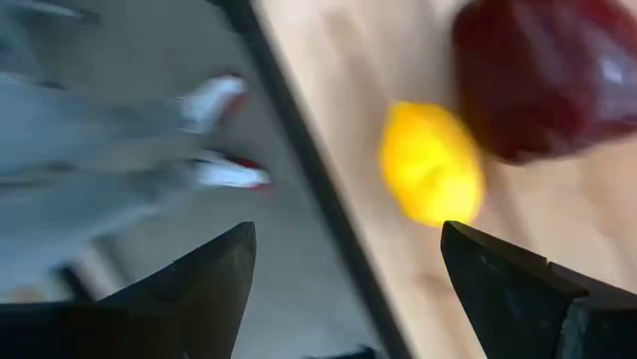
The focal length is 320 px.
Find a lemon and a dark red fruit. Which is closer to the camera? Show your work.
Lemon: pixel (430, 165), depth ≈ 15.1 cm
Dark red fruit: pixel (542, 75), depth ≈ 11.8 cm
Comparison: 11.8 < 15.1
Closer: dark red fruit
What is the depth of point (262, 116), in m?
1.002
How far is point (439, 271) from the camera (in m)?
0.207
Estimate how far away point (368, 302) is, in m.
0.228
